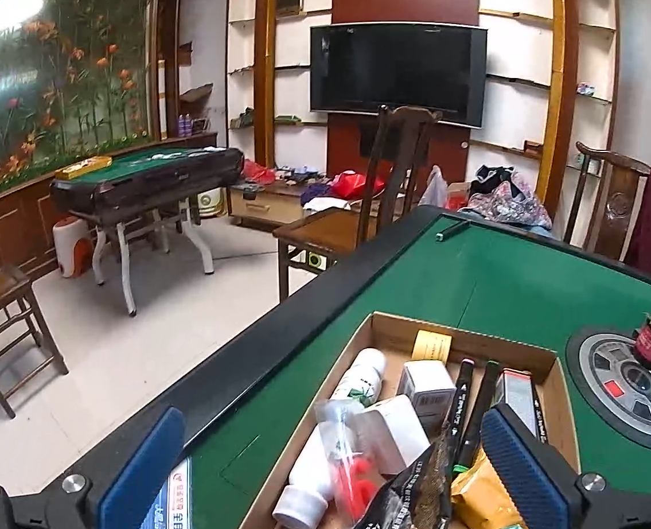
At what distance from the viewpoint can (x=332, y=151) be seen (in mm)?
2625

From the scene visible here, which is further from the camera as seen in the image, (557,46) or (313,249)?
(557,46)

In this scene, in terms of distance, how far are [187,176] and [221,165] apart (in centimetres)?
21.7

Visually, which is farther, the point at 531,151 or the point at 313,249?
the point at 531,151

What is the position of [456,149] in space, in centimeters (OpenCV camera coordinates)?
(85.5, -78.0, 214.7)

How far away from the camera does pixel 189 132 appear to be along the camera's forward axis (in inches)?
116.47

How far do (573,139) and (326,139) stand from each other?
1.768 metres

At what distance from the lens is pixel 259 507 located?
0.559ft

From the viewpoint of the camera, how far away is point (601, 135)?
5.123ft

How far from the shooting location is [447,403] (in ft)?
0.793

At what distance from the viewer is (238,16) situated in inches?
94.05

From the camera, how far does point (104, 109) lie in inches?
88.74

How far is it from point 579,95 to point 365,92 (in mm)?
1410

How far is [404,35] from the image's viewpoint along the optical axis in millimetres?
1894

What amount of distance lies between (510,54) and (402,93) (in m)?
0.777

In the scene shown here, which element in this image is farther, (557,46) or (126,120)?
(126,120)

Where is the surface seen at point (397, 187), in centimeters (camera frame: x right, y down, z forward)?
(25.0, -27.5, 121.0)

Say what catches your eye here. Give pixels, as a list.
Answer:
- black snack bag (392, 525)
